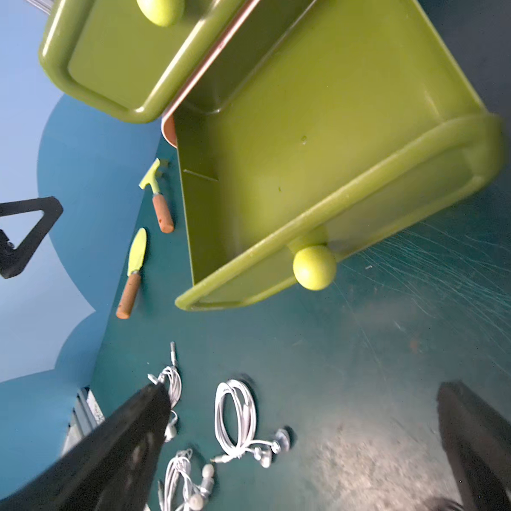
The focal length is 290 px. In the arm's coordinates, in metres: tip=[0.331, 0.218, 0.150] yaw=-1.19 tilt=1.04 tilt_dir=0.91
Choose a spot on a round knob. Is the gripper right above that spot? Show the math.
Round knob: at (315, 265)
Going straight down, the gripper lands at: (431, 386)
Error right in the image ≈ -0.016 m
Error up in the image ≈ 0.057 m
Image right, in the arm's axes = (cos(yaw), sin(yaw)) = (cos(-1.19), sin(-1.19)) = (0.372, -0.928)
Image up, in the arm's axes = (-sin(yaw), cos(yaw)) = (0.928, 0.372)
Move = error right * image right + error up * image up = -0.016 * (0.372, -0.928) + 0.057 * (0.928, 0.372) = (0.047, 0.036) m
New position = tip + move = (0.331, 0.218) + (0.047, 0.036) = (0.378, 0.254) m
Length of the move = sqrt(0.047^2 + 0.036^2) = 0.059 m
Lined up (within 0.02 m)? 0.059 >= 0.02, so no
